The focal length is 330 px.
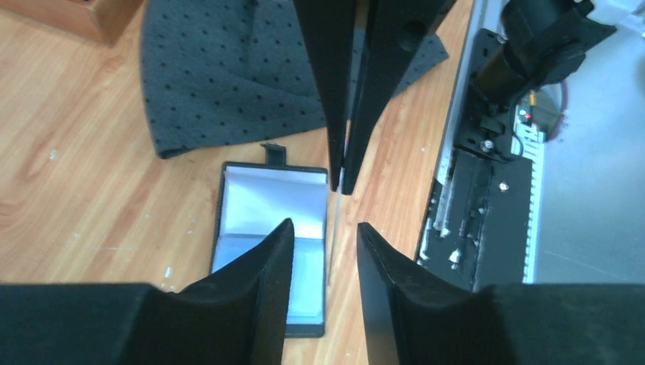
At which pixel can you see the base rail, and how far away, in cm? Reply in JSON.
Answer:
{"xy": [487, 220], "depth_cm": 35.8}

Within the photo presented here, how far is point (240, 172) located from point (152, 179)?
0.084 metres

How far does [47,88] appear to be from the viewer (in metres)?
0.314

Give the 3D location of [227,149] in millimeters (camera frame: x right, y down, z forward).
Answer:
(-101, -37, 330)

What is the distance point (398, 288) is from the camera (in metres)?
0.075

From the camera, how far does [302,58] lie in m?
0.349

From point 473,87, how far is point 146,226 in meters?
0.397

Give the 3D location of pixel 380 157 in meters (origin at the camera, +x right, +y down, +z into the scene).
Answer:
(0.058, -0.032, 0.363)

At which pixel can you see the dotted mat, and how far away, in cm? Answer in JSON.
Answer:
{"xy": [228, 76], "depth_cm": 31.7}

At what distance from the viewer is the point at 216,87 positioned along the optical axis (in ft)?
1.031

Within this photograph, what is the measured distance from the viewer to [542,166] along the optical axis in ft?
1.320

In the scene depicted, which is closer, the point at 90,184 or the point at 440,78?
the point at 90,184

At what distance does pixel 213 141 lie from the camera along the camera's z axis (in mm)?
315

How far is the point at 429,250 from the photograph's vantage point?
33.8 centimetres

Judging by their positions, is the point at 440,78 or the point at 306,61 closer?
the point at 306,61

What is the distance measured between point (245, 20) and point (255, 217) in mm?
218

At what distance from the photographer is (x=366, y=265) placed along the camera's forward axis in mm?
113

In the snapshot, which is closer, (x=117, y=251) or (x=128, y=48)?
(x=117, y=251)

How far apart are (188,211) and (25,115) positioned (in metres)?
0.176
